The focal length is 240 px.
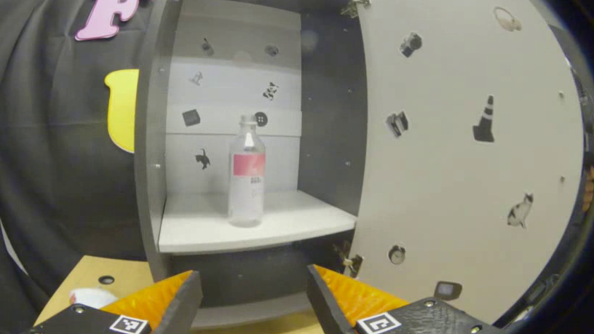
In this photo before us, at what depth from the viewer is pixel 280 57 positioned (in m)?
0.607

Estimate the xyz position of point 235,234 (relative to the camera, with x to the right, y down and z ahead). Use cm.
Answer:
(-9.4, 12.3, 34.4)

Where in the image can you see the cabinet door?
(465, 129)

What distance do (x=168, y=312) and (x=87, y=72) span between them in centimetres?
85.0

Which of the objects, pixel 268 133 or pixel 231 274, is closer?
pixel 231 274

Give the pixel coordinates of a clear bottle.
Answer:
[246,172]

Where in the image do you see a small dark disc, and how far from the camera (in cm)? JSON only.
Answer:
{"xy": [105, 279], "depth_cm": 46.1}

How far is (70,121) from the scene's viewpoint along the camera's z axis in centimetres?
46.1

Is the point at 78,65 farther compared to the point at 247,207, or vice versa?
the point at 78,65

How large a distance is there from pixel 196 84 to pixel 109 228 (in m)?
0.616

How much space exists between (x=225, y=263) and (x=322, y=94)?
55.8 cm

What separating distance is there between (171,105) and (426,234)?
61.2 centimetres

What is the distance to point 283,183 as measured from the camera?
26.81 inches

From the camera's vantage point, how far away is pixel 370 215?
409 mm

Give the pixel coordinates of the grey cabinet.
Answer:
[151, 129]

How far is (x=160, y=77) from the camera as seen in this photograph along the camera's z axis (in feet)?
1.016

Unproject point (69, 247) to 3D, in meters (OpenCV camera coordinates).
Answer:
(-0.795, 0.364, 0.484)

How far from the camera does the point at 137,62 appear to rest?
1.837 ft

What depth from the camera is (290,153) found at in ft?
2.210

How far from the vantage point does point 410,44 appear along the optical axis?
0.967ft

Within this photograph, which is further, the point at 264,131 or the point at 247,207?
the point at 264,131
